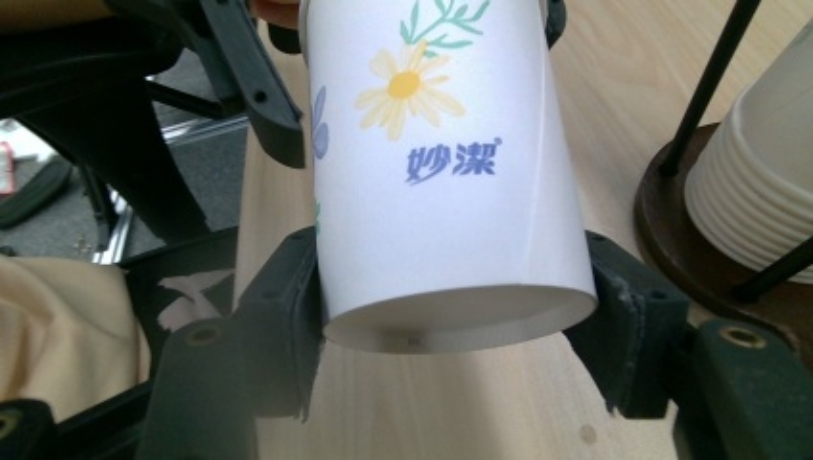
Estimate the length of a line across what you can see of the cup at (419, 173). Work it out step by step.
Real size ≈ 4.2 cm
Edges: (316, 181), (568, 162)
Apparent size = √((568 - 316)² + (181 - 162)²) = 253 px
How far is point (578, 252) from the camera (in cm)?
6.5
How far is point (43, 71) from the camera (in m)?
0.28
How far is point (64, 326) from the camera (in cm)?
25.4
